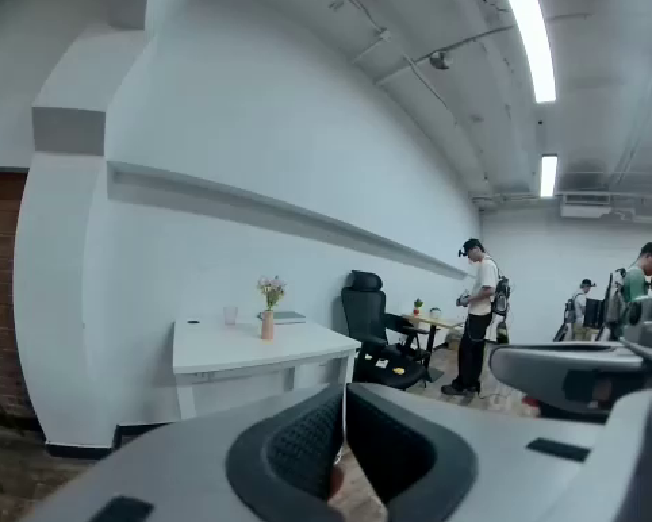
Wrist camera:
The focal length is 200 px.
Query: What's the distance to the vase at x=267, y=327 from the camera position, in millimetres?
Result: 855 millimetres
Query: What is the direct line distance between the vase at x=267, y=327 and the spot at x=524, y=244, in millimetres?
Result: 5207 millimetres
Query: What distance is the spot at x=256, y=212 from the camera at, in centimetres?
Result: 125.8 centimetres
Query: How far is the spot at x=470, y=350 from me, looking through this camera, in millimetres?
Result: 1695 millimetres
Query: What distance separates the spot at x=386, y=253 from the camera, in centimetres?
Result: 204.9 centimetres
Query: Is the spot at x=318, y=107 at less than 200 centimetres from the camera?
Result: yes
